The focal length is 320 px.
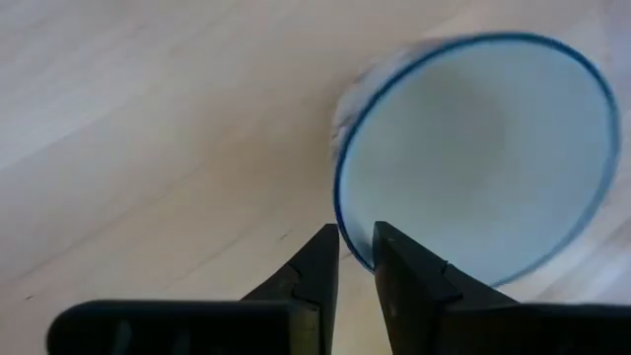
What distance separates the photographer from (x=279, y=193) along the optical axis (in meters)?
0.19

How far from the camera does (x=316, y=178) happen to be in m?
0.20

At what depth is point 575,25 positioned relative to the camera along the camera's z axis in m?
0.24

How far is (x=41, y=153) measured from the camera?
0.15 metres

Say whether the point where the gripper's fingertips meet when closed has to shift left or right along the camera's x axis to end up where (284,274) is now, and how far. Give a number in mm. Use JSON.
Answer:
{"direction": "left", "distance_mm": 17}

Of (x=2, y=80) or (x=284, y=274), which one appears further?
(x=2, y=80)

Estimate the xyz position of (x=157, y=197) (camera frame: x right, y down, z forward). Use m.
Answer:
(-0.088, 0.009, 0.173)

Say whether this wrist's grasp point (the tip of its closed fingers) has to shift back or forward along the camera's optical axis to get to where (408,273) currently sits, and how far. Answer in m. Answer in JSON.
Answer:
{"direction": "back", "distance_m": 0.039}

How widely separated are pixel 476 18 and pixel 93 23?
227 millimetres

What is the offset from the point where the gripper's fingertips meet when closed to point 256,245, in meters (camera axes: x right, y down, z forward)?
(-0.047, 0.020, 0.083)

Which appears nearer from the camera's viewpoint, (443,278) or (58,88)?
(443,278)

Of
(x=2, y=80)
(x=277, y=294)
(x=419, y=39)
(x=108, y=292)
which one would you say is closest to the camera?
(x=277, y=294)

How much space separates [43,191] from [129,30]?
9.1cm

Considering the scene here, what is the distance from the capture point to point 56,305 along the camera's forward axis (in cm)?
16.5

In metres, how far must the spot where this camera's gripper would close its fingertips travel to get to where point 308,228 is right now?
0.09

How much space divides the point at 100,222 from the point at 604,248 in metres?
0.40

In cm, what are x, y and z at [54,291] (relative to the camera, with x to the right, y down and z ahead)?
(-13.7, 5.8, 16.4)

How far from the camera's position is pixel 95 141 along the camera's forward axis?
16.0cm

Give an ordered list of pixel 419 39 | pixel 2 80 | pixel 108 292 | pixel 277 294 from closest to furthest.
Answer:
pixel 277 294 < pixel 2 80 < pixel 108 292 < pixel 419 39

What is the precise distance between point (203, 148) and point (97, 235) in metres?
0.07

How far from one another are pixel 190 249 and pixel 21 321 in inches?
3.46

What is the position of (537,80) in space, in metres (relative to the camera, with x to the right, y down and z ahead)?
(0.096, -0.044, 0.138)

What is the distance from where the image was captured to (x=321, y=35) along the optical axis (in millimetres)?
185

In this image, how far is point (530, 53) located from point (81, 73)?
0.21 m

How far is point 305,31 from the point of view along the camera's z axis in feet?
0.60

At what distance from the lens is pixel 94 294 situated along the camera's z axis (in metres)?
0.17

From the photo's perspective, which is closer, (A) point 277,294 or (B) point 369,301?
(A) point 277,294
